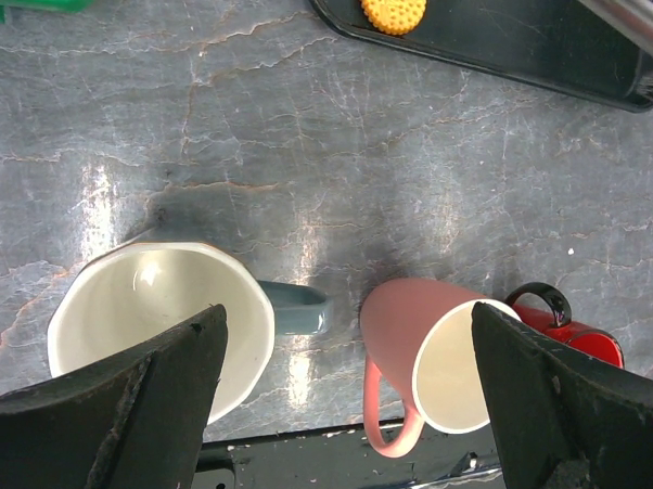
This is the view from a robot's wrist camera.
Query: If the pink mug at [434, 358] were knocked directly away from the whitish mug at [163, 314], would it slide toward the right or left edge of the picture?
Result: Right.
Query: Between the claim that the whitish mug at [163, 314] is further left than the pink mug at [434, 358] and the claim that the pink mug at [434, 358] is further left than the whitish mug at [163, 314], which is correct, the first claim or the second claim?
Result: The first claim.
